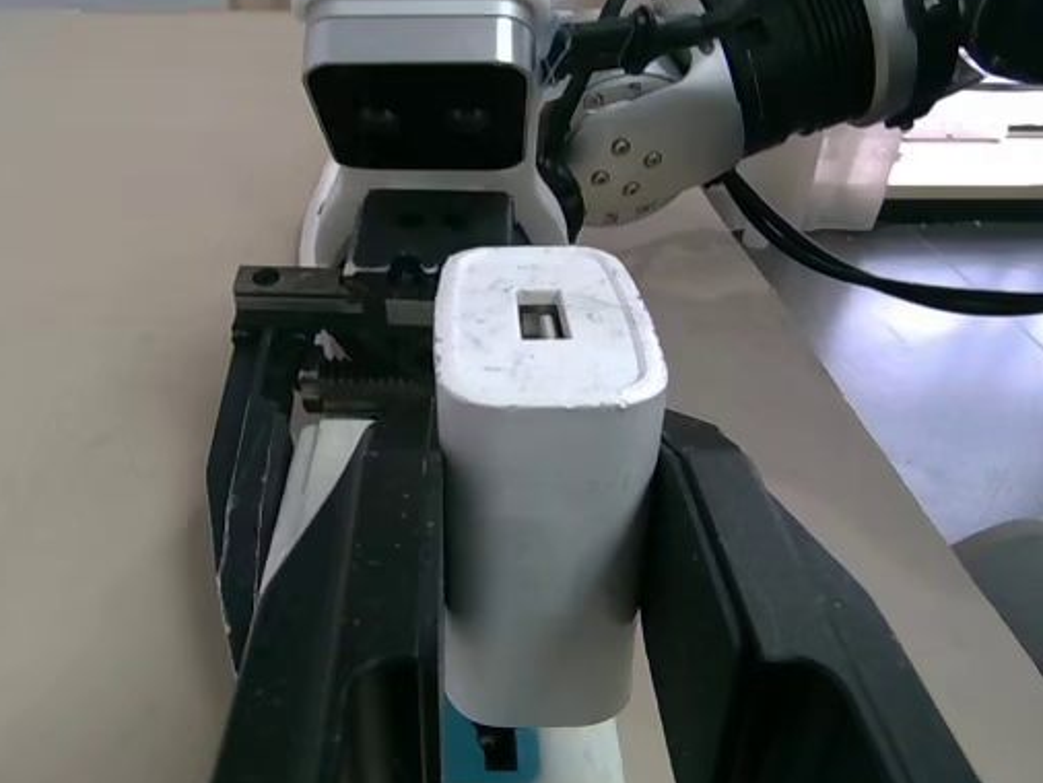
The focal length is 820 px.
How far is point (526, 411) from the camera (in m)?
0.074
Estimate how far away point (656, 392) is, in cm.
7.6
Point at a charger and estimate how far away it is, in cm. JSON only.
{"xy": [549, 481], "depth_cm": 7.8}
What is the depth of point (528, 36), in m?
0.146
